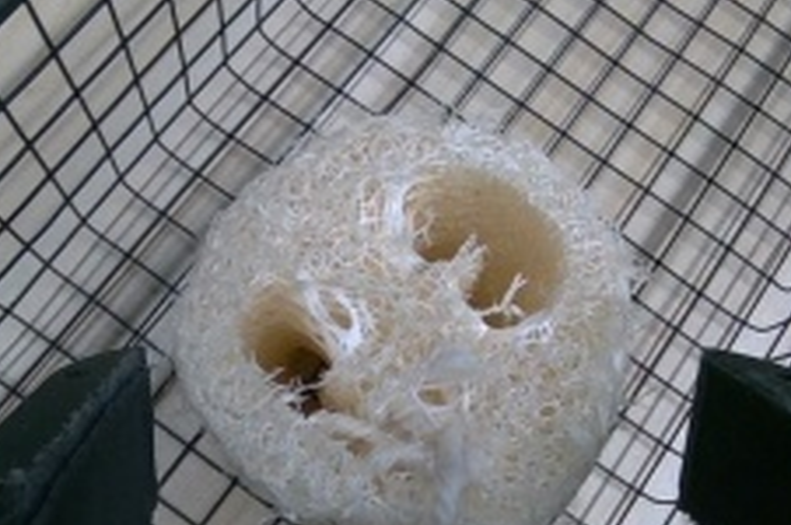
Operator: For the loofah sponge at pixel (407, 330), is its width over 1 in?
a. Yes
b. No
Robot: a.
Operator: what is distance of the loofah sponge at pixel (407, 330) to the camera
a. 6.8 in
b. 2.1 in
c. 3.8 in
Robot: c.
